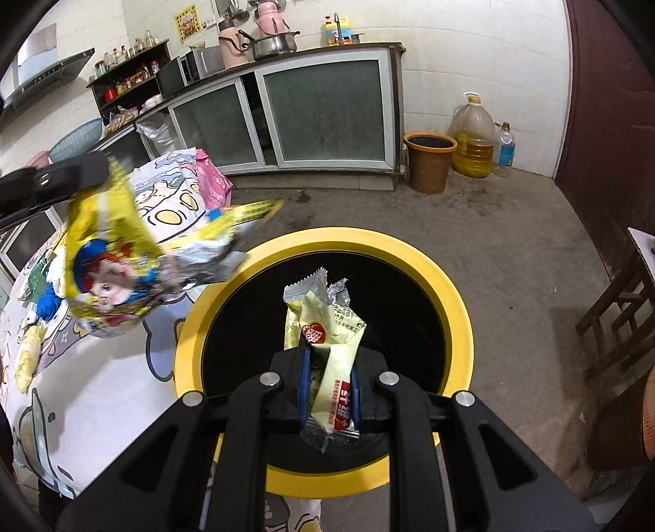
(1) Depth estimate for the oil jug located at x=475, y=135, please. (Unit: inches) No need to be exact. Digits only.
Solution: 43
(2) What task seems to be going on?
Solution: Putting empty wrappers in a bin
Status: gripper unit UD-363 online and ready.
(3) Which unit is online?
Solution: UD-363
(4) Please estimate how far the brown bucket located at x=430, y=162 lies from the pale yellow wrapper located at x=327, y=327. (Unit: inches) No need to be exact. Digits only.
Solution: 46
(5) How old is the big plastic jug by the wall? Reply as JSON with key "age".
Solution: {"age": "can't tell from the photo"}
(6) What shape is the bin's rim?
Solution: Round, like a ring
